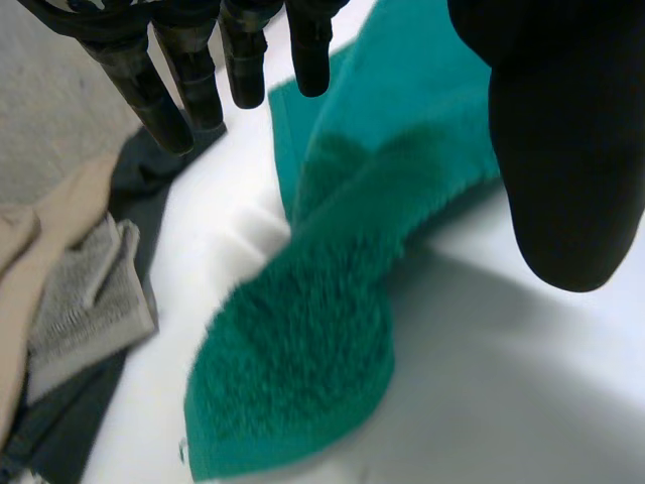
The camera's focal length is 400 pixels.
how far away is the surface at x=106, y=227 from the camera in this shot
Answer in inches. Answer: 11.9 in.
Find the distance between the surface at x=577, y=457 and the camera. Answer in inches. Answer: 4.1 in.
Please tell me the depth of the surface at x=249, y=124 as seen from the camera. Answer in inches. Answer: 14.6 in.
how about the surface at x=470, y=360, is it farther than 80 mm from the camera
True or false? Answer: True.
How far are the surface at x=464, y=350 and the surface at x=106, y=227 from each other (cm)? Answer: 27.9 cm.
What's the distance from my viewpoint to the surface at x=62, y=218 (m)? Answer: 0.321 m.
